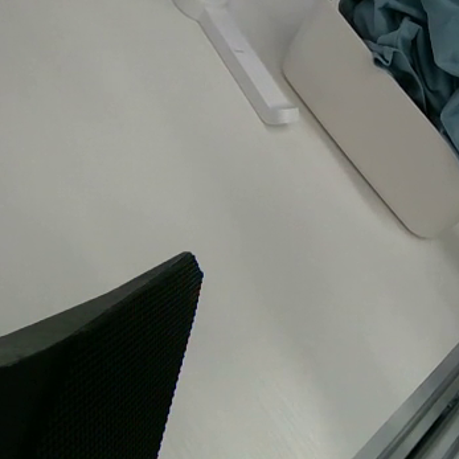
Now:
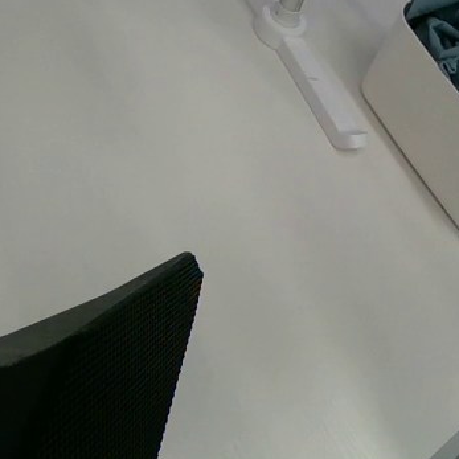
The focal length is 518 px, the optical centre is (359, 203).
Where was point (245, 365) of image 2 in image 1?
hidden
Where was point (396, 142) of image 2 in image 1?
[327, 117]
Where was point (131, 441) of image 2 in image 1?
on the gripper
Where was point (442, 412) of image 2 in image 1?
[384, 387]
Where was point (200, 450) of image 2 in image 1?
hidden
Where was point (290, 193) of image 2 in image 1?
[218, 172]
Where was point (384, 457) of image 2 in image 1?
[327, 437]
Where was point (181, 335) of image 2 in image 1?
on the gripper
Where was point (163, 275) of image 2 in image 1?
on the gripper
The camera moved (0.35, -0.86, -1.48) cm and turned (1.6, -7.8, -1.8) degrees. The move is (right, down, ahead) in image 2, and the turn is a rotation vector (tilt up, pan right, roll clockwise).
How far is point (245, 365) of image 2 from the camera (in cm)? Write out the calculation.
Match in image 1: hidden, so can't triangulate
Depth by eye ≈ 37.7 cm
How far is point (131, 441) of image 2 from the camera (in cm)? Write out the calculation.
Match in image 1: it moves with the camera, so can't triangulate
Depth by eye ≈ 10.7 cm
